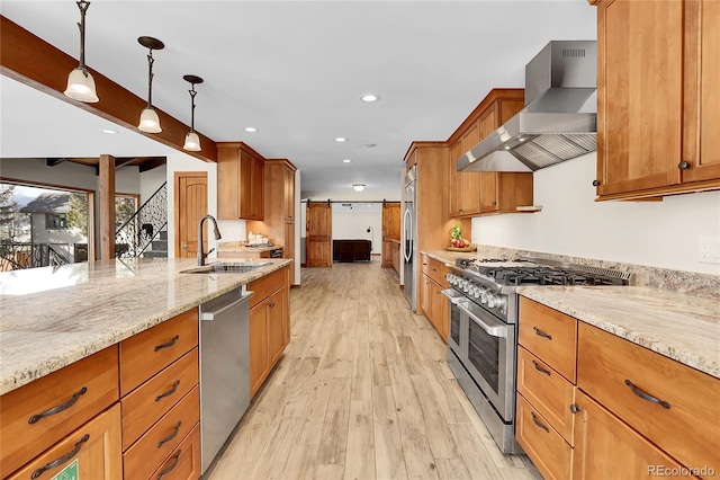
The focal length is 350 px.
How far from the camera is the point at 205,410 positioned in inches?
63.4

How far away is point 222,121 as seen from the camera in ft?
13.1

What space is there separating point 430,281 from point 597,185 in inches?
104

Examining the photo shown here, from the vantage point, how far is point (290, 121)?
3.97 m

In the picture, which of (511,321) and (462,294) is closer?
(511,321)

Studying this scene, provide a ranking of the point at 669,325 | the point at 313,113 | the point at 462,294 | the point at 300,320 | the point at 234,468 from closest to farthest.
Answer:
the point at 669,325 → the point at 234,468 → the point at 462,294 → the point at 313,113 → the point at 300,320

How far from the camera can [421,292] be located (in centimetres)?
474

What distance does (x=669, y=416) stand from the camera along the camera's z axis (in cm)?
91

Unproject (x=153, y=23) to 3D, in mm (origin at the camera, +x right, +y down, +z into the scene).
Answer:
(-1219, -1279, 2078)

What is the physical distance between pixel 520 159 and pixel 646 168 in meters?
1.52

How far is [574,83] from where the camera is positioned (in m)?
2.19

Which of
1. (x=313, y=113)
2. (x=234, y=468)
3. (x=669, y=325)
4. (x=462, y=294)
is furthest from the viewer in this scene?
(x=313, y=113)

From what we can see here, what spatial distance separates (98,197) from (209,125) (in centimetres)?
634

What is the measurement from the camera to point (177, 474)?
1381 mm

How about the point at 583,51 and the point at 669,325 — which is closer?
the point at 669,325

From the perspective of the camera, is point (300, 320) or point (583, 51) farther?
point (300, 320)

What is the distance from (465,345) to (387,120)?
8.36 ft

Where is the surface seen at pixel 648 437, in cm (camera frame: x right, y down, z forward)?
(80, 55, 98)

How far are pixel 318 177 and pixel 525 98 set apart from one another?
611cm

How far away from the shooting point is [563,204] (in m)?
2.56

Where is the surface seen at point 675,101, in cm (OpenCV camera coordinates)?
(114, -50, 127)

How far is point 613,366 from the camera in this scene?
1.12 m

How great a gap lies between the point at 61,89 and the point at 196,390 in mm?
2316
